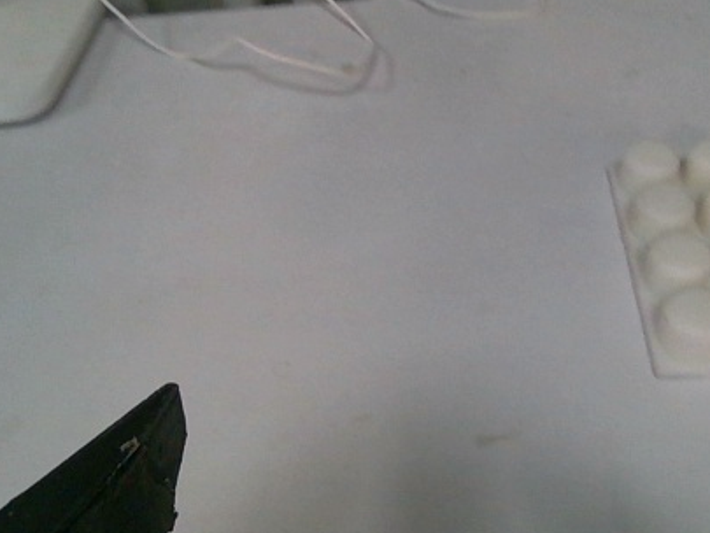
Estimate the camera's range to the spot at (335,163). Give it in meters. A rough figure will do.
0.39 m

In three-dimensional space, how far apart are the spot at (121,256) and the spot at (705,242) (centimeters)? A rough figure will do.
27 cm

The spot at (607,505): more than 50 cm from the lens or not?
No

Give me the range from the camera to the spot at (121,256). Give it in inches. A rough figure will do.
14 in

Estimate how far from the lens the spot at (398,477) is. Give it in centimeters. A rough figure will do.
26 cm

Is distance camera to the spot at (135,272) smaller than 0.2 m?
No

